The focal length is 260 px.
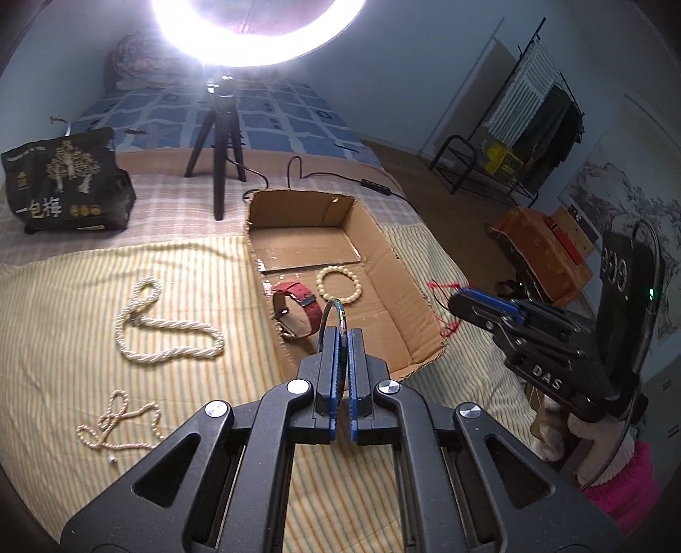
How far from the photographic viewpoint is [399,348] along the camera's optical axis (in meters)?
0.314

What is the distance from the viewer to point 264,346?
0.259 metres

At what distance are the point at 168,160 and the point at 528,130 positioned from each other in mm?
2483

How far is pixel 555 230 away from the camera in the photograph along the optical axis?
140.6 centimetres

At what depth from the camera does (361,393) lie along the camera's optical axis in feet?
0.256

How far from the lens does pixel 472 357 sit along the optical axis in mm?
359

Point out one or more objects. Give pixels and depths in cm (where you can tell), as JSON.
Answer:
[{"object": "cream bead bracelet", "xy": [339, 285]}, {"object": "cardboard box", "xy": [419, 294], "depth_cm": 31.0}, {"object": "tripod", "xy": [221, 141], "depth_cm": 30.5}, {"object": "black bag", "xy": [68, 187]}, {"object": "thin dark bangle", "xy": [336, 313]}, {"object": "red watch", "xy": [298, 309]}]

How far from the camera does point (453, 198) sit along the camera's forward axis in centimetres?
173.7

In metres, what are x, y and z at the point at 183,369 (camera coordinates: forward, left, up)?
(0.208, 0.153, -0.098)

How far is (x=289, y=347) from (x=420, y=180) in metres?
1.725

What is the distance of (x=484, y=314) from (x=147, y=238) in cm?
38.5

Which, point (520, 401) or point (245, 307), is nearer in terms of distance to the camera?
point (245, 307)

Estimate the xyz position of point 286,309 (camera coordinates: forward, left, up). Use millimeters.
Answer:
(286, 61, -45)

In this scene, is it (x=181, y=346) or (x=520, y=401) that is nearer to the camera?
(x=181, y=346)

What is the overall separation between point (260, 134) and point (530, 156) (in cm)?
241.9

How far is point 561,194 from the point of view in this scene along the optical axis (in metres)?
2.221

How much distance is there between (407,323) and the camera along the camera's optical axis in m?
0.321

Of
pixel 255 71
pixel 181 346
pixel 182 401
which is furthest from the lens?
pixel 255 71
